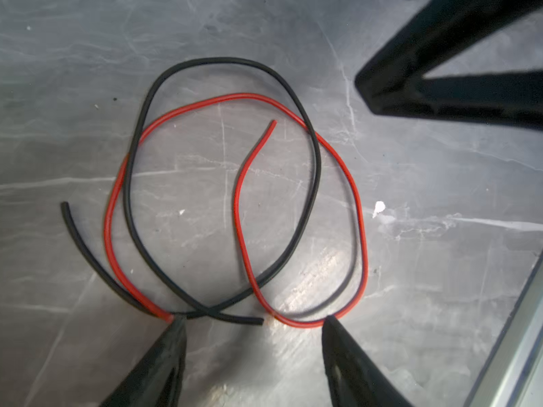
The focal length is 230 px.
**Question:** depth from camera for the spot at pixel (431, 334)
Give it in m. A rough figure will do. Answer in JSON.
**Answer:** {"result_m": 0.16}

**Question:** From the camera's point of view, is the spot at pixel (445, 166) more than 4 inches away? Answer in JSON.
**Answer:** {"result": true}

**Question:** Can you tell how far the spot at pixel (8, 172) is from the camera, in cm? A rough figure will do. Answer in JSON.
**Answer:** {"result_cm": 10}

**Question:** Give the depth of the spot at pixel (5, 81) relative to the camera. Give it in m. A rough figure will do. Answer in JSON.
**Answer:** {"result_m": 0.10}

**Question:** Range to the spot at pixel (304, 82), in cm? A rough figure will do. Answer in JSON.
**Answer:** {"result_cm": 16}

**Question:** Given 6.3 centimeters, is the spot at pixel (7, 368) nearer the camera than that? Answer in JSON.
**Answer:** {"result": false}

